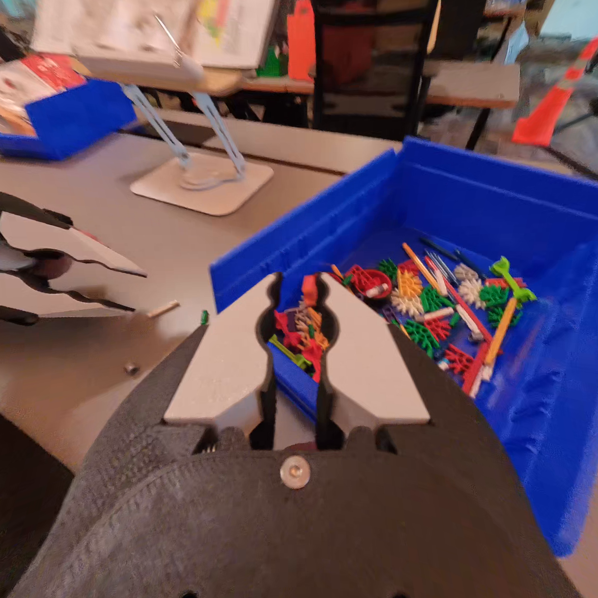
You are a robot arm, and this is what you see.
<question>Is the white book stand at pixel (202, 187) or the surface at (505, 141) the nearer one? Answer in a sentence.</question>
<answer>Between the white book stand at pixel (202, 187) and the surface at (505, 141), the one more in the foreground is the white book stand at pixel (202, 187).</answer>
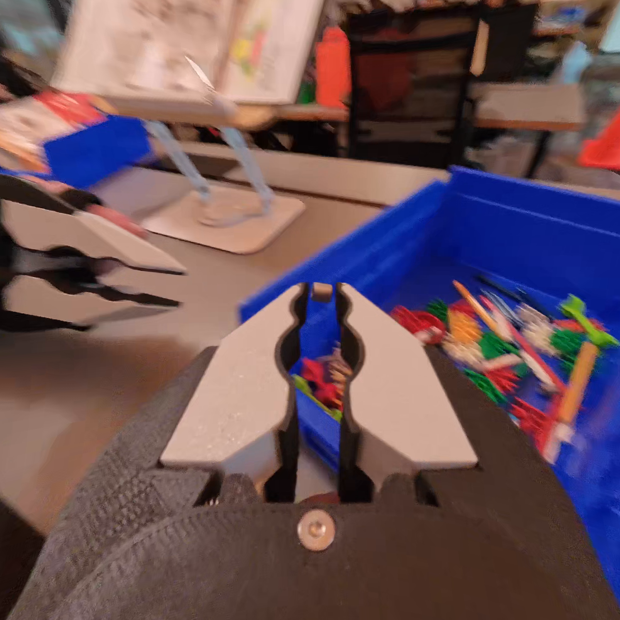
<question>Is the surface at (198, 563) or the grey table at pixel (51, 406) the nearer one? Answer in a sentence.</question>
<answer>Between the surface at (198, 563) and the grey table at pixel (51, 406), the one more in the foreground is the surface at (198, 563).</answer>
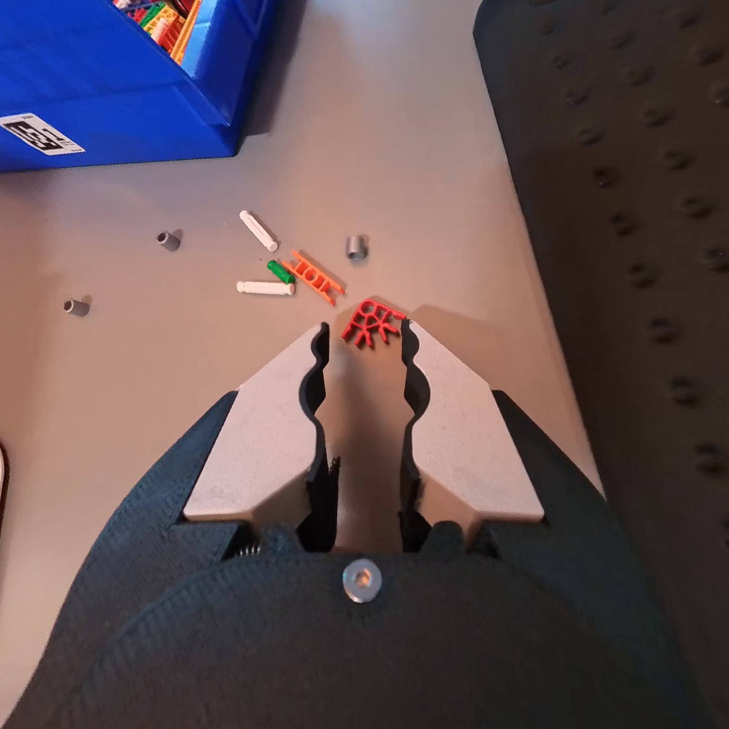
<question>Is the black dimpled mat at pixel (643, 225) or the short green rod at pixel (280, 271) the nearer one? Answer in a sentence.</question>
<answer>Between the black dimpled mat at pixel (643, 225) and the short green rod at pixel (280, 271), the one more in the foreground is the black dimpled mat.</answer>
